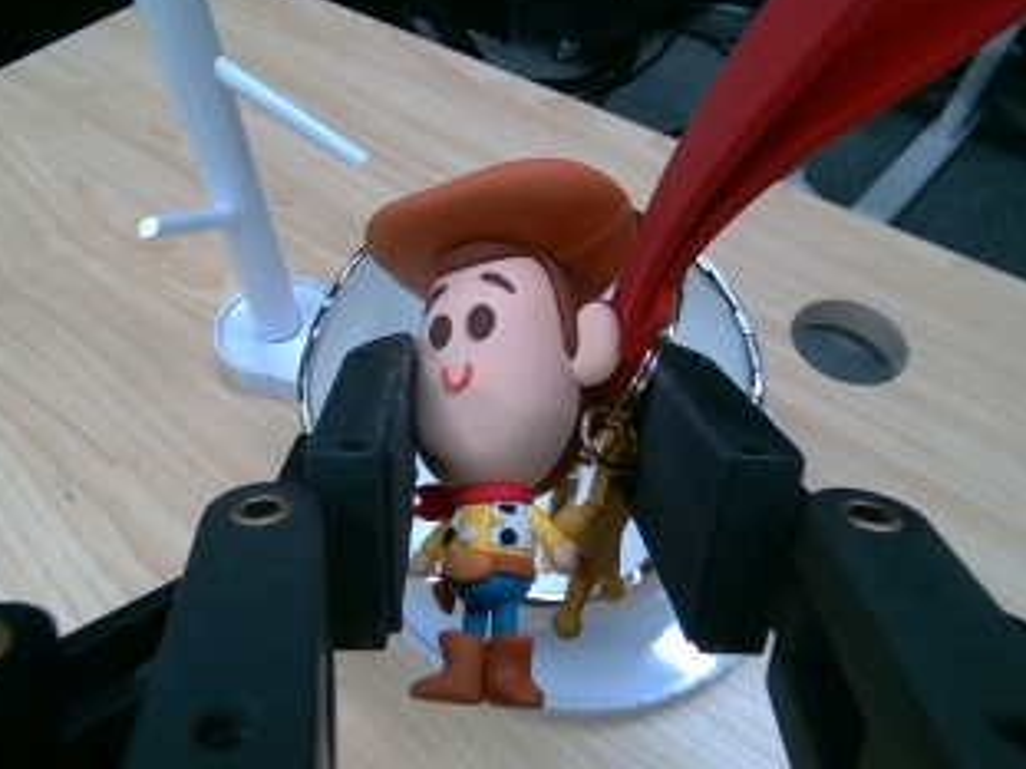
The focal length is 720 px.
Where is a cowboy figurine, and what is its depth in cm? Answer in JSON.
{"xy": [506, 242], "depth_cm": 9.6}
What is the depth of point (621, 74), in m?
1.65
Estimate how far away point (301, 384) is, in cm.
20.6
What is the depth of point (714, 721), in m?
0.23
